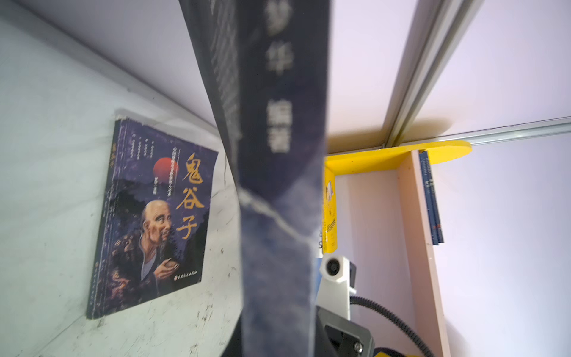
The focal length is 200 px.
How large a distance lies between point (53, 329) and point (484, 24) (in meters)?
0.54

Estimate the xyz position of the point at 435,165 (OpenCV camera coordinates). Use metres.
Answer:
(0.467, -0.027, 0.603)

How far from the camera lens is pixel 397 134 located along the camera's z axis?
1.562 ft

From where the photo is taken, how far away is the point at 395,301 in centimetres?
58.9

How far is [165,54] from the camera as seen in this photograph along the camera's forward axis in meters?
0.27

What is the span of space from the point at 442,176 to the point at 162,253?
724 millimetres

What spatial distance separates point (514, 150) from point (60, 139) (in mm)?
923

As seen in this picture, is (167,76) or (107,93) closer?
(107,93)

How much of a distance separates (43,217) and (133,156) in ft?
0.32

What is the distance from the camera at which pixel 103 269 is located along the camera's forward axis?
21.5 cm

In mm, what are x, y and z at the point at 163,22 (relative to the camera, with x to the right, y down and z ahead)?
(-130, -160, 225)

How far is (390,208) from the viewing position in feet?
2.06

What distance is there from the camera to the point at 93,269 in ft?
0.70

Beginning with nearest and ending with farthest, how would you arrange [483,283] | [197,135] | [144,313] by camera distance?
[144,313] < [197,135] < [483,283]

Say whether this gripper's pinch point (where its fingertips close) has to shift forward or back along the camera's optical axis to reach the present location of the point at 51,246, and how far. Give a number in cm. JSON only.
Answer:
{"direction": "forward", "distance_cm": 9.4}

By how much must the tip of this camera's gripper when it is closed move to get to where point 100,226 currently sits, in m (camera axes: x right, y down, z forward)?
(-0.199, 0.003, 0.129)

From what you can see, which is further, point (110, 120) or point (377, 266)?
point (377, 266)

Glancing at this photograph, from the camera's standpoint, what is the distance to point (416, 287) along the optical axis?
0.52 m

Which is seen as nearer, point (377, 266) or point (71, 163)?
point (71, 163)

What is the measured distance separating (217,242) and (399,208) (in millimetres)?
537

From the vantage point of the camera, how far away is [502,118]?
1.595 ft

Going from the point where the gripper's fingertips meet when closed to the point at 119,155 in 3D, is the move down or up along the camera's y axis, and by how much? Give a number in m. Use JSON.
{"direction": "up", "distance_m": 0.073}

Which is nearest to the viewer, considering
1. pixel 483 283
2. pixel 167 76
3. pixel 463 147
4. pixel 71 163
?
pixel 71 163

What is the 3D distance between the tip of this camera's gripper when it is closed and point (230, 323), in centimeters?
41.4

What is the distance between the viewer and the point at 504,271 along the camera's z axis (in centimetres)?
52.2

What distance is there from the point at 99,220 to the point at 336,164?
0.50 meters

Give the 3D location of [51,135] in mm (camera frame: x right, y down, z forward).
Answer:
(-222, -36, 195)
